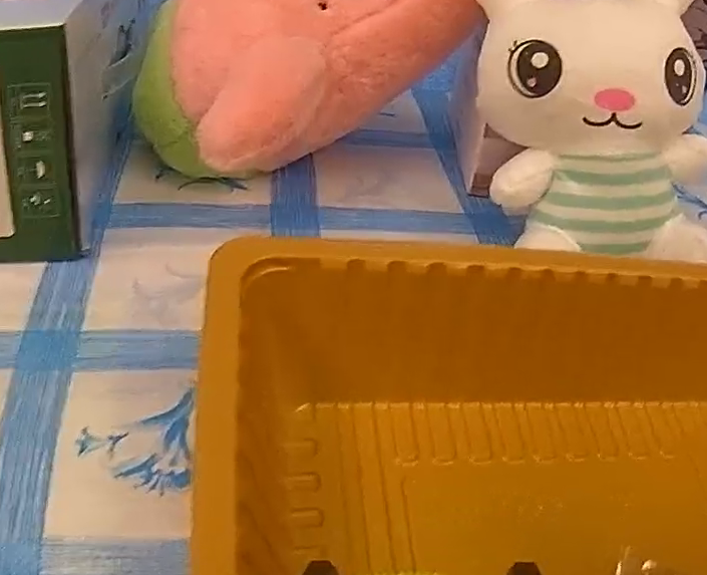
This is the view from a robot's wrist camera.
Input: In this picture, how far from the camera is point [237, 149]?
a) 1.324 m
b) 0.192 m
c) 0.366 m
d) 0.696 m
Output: c) 0.366 m
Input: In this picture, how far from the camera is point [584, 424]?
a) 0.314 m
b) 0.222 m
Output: a) 0.314 m
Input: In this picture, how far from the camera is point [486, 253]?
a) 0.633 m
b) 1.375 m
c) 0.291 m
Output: c) 0.291 m
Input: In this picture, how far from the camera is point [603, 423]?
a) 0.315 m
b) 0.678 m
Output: a) 0.315 m
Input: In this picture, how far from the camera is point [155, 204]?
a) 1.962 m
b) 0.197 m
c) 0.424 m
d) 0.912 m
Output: c) 0.424 m
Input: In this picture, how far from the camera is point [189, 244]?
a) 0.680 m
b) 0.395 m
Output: b) 0.395 m
